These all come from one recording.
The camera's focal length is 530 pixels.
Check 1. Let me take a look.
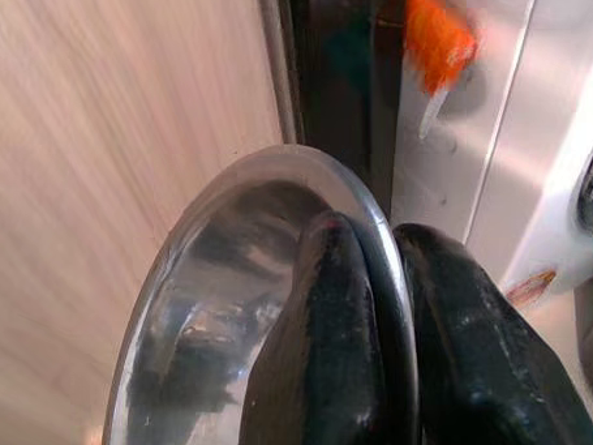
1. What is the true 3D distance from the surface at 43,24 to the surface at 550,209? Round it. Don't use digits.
forty-five centimetres
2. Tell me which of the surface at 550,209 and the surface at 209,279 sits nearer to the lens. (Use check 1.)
the surface at 209,279
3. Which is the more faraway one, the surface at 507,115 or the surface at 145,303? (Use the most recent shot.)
the surface at 507,115
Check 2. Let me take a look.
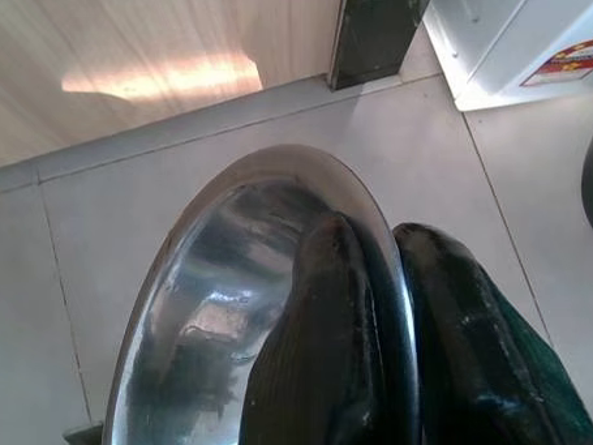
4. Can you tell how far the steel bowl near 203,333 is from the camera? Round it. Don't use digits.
eighteen centimetres
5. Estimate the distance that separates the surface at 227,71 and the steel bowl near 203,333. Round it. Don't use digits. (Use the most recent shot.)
fifty-one centimetres
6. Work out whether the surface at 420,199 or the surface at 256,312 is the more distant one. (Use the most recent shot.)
the surface at 420,199
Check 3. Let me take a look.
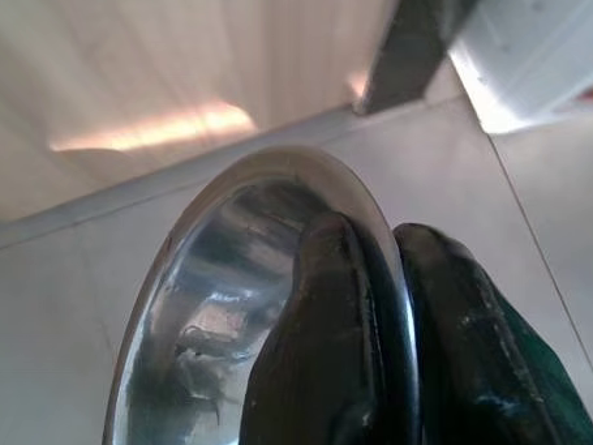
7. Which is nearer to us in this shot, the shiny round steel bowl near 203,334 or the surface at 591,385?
the shiny round steel bowl near 203,334
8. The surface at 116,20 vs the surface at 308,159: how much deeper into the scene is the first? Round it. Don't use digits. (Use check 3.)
twenty-seven centimetres
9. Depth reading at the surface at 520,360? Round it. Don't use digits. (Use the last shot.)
six centimetres
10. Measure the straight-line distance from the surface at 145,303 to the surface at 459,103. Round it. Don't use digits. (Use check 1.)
thirty-eight centimetres
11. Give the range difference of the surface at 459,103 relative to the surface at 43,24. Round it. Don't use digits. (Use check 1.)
eighteen centimetres
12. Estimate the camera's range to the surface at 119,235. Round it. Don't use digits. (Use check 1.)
forty-three centimetres
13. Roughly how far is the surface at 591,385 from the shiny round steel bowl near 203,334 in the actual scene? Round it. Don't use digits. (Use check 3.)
seventy-four centimetres
